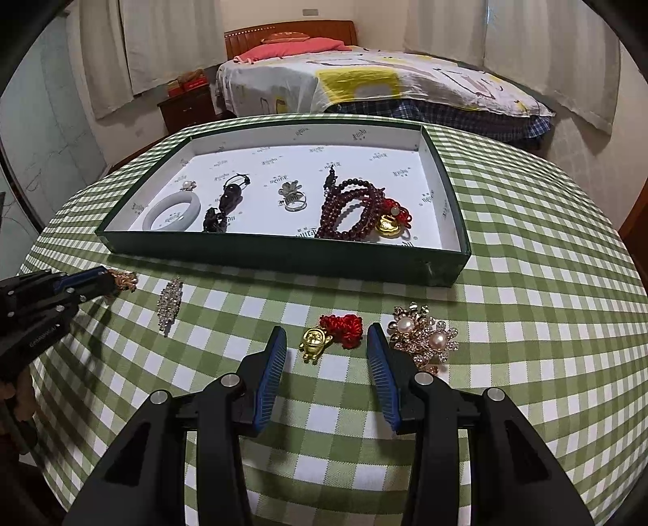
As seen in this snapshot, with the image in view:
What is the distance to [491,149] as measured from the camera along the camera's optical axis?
1.071 feet

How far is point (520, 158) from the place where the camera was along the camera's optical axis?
31.5 cm

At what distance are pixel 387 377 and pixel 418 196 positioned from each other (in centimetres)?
17.5

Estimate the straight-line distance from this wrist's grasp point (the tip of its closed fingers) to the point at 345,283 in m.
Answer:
0.042

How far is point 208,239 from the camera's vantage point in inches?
5.80

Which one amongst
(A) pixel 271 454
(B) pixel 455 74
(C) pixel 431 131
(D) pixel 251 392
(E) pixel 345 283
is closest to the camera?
(D) pixel 251 392

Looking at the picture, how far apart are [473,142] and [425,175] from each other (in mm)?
232

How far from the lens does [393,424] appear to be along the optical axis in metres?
0.066

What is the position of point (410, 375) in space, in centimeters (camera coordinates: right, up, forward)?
(3.0, -3.8, 8.1)

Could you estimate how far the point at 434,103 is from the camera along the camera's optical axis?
0.536m

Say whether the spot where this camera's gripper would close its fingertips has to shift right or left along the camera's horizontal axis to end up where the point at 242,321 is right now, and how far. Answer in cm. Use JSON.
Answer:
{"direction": "left", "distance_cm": 5.4}

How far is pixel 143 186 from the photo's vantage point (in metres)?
0.229

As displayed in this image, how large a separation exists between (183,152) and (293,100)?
364mm

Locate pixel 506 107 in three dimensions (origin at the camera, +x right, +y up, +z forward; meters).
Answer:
(0.726, 0.663, 0.643)

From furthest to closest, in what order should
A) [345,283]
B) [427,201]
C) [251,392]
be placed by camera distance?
[427,201], [345,283], [251,392]

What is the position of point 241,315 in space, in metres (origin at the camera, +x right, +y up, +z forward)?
(-0.054, -0.028, 0.148)

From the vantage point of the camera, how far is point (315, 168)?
24.8 centimetres

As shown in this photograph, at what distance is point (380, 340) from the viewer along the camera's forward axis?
10.5 cm

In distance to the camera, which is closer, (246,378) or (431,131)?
(246,378)

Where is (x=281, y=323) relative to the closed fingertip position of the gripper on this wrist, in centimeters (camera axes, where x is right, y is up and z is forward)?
(-2.8, 0.5, 1.4)

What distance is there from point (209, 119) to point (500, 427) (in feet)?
7.665

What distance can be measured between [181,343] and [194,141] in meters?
0.307

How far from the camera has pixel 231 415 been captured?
0.062 m

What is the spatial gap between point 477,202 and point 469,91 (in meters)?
0.731

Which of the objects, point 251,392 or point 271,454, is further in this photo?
point 271,454

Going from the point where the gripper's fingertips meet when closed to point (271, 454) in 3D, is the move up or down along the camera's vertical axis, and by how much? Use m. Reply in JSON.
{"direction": "down", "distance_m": 0.055}
